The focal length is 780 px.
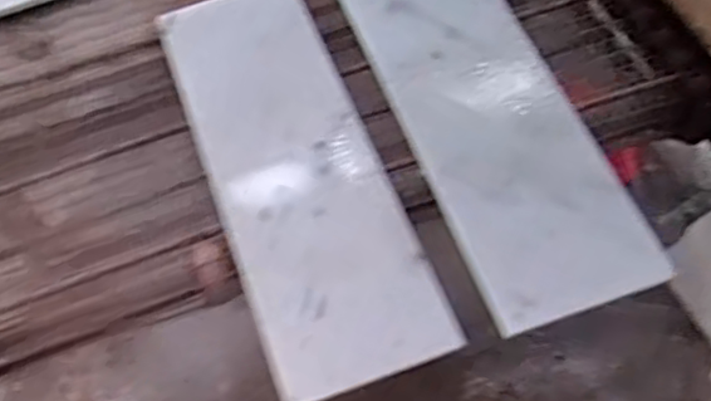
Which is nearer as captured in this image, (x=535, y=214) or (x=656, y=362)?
(x=535, y=214)

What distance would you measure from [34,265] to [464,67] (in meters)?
0.510

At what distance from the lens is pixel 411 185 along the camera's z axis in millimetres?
763

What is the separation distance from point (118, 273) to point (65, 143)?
192mm

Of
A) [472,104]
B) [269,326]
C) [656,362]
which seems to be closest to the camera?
[269,326]

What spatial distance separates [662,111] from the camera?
0.801 meters

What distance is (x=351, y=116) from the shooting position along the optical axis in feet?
2.658

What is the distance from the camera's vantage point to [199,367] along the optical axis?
1.488 meters

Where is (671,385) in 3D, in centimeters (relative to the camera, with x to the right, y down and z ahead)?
(54.4, 31.9, 138.5)

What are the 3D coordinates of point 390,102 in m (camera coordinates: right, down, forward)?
(0.036, -0.104, 0.824)

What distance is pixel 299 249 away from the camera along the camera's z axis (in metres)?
0.701

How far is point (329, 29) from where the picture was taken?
89.7 cm

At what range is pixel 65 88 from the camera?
0.862 meters

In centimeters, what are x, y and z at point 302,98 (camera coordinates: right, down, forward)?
(-5.7, -10.8, 82.1)

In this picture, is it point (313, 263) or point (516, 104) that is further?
point (516, 104)

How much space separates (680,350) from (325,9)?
3.002 feet

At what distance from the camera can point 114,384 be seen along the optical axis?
1.468 m

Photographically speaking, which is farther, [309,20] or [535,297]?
[309,20]

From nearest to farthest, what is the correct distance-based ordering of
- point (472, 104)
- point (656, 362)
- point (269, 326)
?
point (269, 326)
point (472, 104)
point (656, 362)

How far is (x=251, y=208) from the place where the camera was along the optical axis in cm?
73.4

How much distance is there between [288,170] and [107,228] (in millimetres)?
214

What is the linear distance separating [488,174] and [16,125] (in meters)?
0.519

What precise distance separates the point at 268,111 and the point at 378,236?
20.2 centimetres
